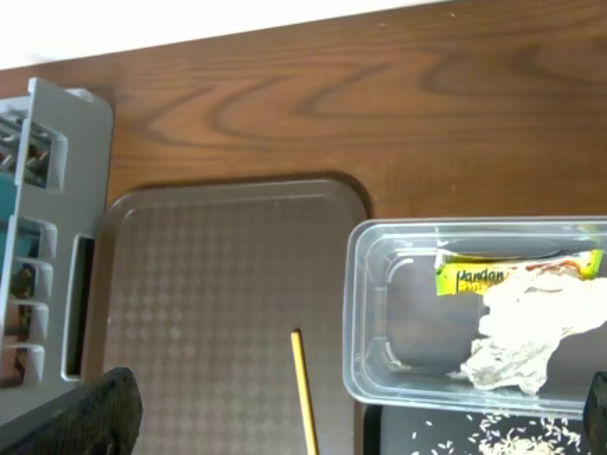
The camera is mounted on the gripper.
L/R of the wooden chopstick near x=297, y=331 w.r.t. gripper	left
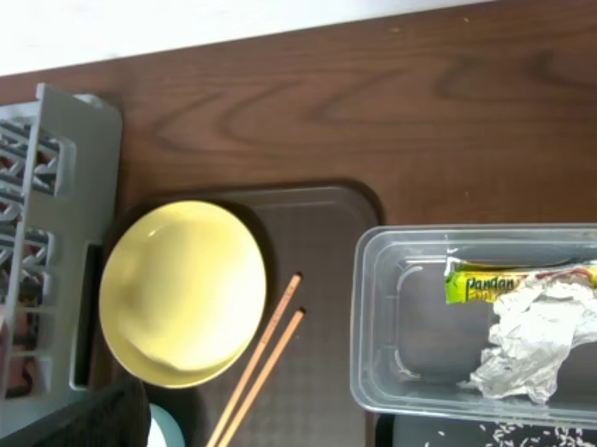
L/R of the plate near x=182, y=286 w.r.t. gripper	left
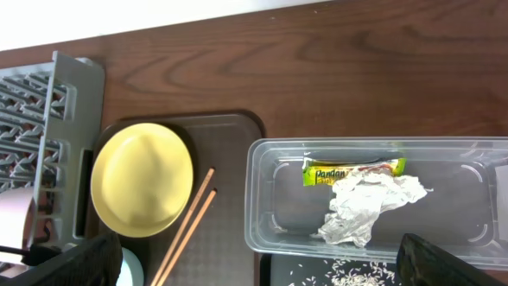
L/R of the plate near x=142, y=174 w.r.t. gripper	left
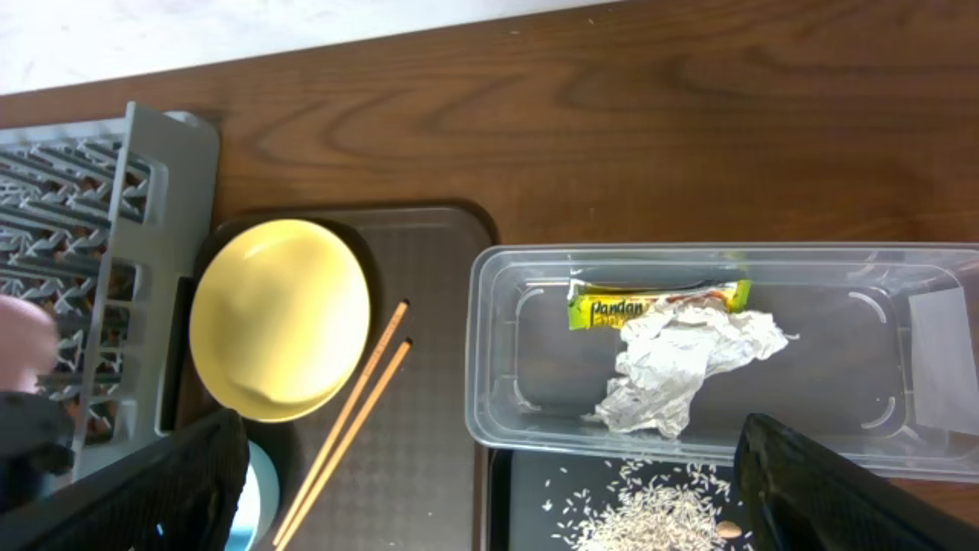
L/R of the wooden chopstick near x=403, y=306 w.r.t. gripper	left
